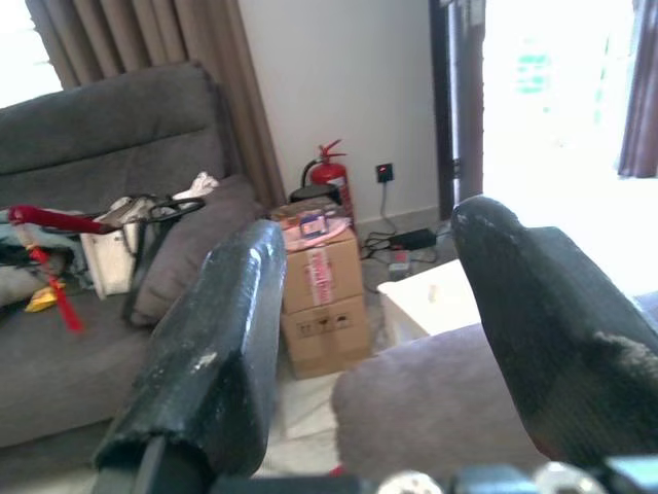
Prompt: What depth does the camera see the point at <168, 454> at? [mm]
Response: 49

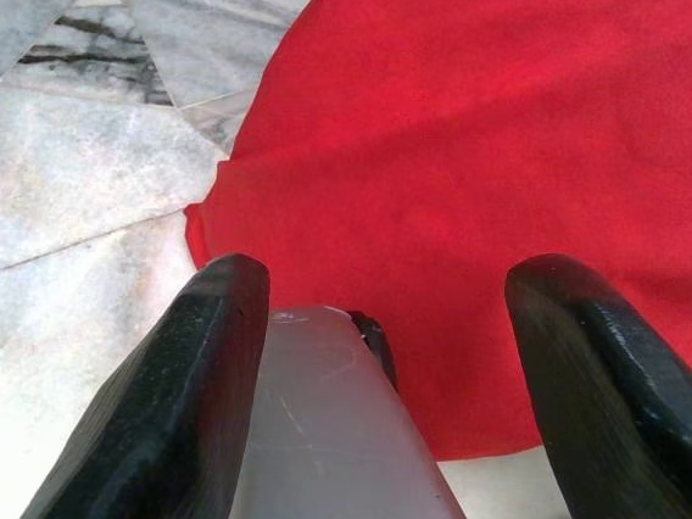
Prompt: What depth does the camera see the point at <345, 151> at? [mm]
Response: 327

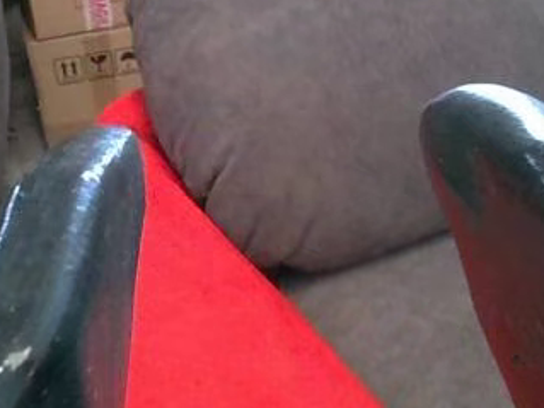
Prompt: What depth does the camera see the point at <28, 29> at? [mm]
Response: 1060

